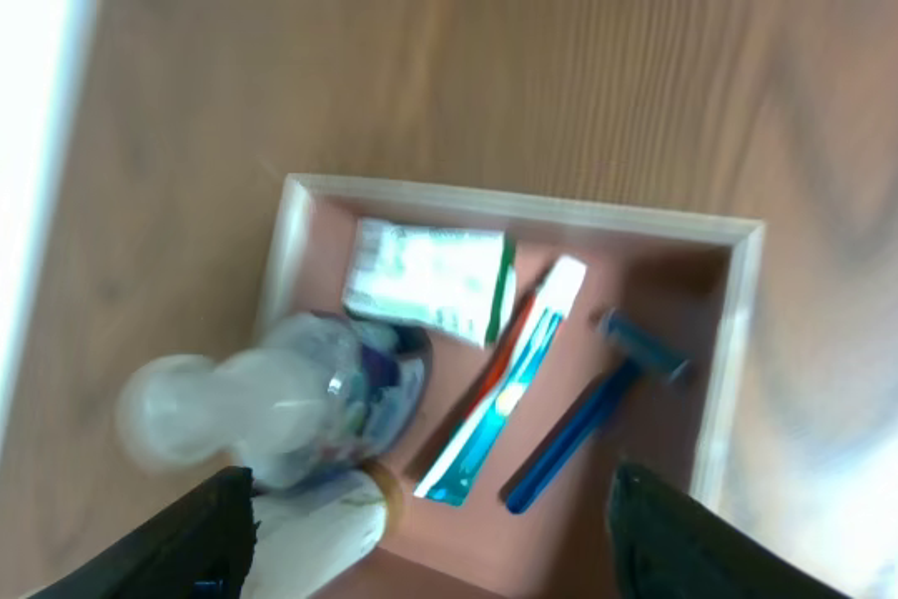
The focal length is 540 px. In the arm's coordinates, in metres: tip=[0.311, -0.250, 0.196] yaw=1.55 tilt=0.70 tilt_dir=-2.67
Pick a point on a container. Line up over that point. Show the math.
Container: at (735, 360)
Spot straight below the gripper: (562, 418)
Offset right in the image ≈ 0.069 m
Offset up in the image ≈ 0.026 m
Image right, in the arm's axes = (cos(yaw), sin(yaw)) = (cos(1.55), sin(1.55)) = (0.021, 1.000)
Image up, in the arm's axes = (-sin(yaw), cos(yaw)) = (-1.000, 0.021)
Move = offset right * image right + offset up * image up = 0.069 * (0.021, 1.000) + 0.026 * (-1.000, 0.021) = (-0.025, 0.070) m
Goal = tip + move = (0.311, -0.250) + (-0.025, 0.070) = (0.286, -0.180) m
Distance to move = sqrt((-0.025)^2 + 0.070^2) = 0.074 m
Already lined up (within 0.02 m)? 0.074 >= 0.02, so no
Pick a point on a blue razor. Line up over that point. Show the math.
Blue razor: at (591, 423)
Spot straight below the gripper: (562, 418)
Offset right in the image ≈ 0.015 m
Offset up in the image ≈ -0.003 m
Image right, in the arm's axes = (cos(yaw), sin(yaw)) = (cos(1.55), sin(1.55)) = (0.021, 1.000)
Image up, in the arm's axes = (-sin(yaw), cos(yaw)) = (-1.000, 0.021)
Move = offset right * image right + offset up * image up = 0.015 * (0.021, 1.000) + (-0.003) * (-1.000, 0.021) = (0.003, 0.015) m
Goal = tip + move = (0.311, -0.250) + (0.003, 0.015) = (0.314, -0.235) m
Distance to move = sqrt(0.003^2 + 0.015^2) = 0.015 m
Already lined up (within 0.02 m)? 0.015 < 0.02, so yes
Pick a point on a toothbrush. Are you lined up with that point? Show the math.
Toothbrush: at (503, 405)
Spot straight below the gripper: (562, 418)
Offset right in the image ≈ -0.029 m
Offset up in the image ≈ 0.006 m
Image right, in the arm's axes = (cos(yaw), sin(yaw)) = (cos(1.55), sin(1.55)) = (0.021, 1.000)
Image up, in the arm's axes = (-sin(yaw), cos(yaw)) = (-1.000, 0.021)
Move = offset right * image right + offset up * image up = -0.029 * (0.021, 1.000) + 0.006 * (-1.000, 0.021) = (-0.007, -0.029) m
Goal = tip + move = (0.311, -0.250) + (-0.007, -0.029) = (0.304, -0.279) m
Distance to move = sqrt((-0.007)^2 + (-0.029)^2) = 0.030 m
Lined up (within 0.02 m)? 0.030 >= 0.02, so no
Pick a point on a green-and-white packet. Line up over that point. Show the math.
Green-and-white packet: at (429, 278)
Spot straight below the gripper: (562, 418)
Offset right in the image ≈ -0.065 m
Offset up in the image ≈ 0.073 m
Image right, in the arm's axes = (cos(yaw), sin(yaw)) = (cos(1.55), sin(1.55)) = (0.021, 1.000)
Image up, in the arm's axes = (-sin(yaw), cos(yaw)) = (-1.000, 0.021)
Move = offset right * image right + offset up * image up = -0.065 * (0.021, 1.000) + 0.073 * (-1.000, 0.021) = (-0.074, -0.063) m
Goal = tip + move = (0.311, -0.250) + (-0.074, -0.063) = (0.237, -0.313) m
Distance to move = sqrt((-0.074)^2 + (-0.063)^2) = 0.097 m
Already lined up (within 0.02 m)? 0.097 >= 0.02, so no
